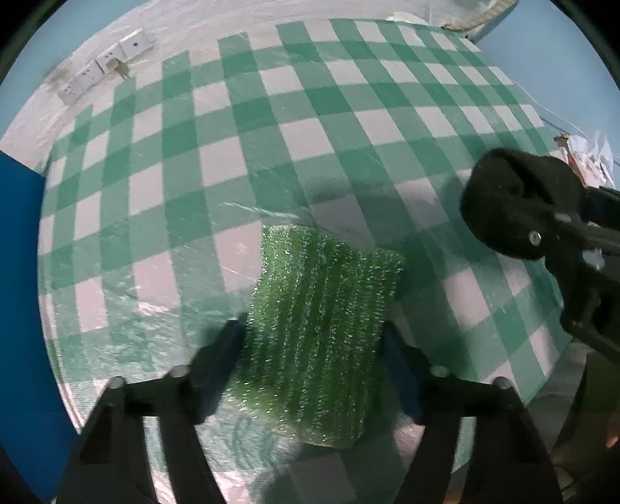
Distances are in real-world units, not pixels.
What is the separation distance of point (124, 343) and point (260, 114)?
183 mm

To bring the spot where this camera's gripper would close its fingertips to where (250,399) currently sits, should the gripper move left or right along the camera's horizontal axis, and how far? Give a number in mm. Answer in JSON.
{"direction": "left", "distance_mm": 28}

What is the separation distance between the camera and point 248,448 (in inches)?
3.91

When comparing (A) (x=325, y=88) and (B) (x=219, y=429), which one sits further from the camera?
(A) (x=325, y=88)

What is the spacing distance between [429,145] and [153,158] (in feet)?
0.691

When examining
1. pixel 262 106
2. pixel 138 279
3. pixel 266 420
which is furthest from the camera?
pixel 262 106

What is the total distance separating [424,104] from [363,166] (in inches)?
4.06

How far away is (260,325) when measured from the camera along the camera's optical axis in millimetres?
109

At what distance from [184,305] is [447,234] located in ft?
0.553

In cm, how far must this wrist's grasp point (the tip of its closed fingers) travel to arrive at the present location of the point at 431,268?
8.1

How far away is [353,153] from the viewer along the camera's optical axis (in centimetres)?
14.8

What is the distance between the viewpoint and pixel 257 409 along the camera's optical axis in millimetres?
99

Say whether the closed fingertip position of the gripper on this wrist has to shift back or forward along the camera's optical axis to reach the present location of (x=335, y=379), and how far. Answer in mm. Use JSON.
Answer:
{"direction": "back", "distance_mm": 28}

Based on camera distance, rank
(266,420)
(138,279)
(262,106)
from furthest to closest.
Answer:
(262,106) > (138,279) > (266,420)

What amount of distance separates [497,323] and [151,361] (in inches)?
8.64

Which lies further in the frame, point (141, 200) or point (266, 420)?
point (141, 200)

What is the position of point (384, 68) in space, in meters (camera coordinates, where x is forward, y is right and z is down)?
(0.165, 0.074, -0.187)

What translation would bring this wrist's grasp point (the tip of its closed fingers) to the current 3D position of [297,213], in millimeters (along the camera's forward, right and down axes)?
(7, -7, -63)

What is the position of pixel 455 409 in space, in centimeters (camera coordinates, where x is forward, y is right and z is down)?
(5.2, 4.4, 4.5)

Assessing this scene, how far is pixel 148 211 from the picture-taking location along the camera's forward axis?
13.0 cm

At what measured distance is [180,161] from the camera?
13.9 centimetres

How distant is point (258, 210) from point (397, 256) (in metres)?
0.083

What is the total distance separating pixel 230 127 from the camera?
0.146 metres

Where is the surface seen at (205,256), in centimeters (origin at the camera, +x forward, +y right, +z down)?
(12.8, -5.9, -0.3)

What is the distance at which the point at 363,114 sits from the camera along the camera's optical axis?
0.155 meters

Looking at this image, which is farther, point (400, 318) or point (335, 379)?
point (400, 318)

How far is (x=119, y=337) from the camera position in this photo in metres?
0.109
